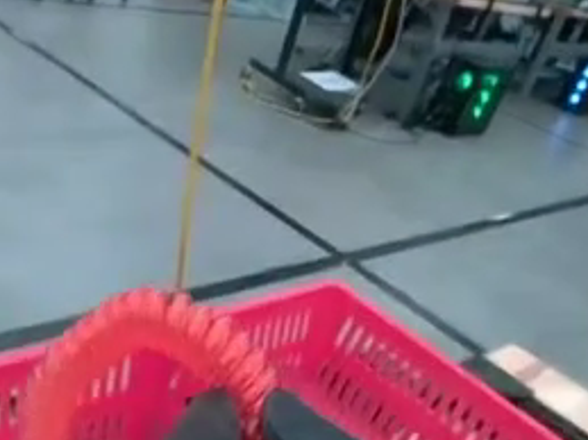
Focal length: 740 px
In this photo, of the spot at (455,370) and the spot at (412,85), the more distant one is the spot at (412,85).
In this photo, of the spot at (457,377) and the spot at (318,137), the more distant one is the spot at (318,137).
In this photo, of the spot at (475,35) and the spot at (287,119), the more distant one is the spot at (475,35).
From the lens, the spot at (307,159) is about 372 cm away.
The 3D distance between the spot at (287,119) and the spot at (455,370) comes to 396 cm.
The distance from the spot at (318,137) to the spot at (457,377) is 380 cm.
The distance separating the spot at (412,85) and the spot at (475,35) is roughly 67 cm.
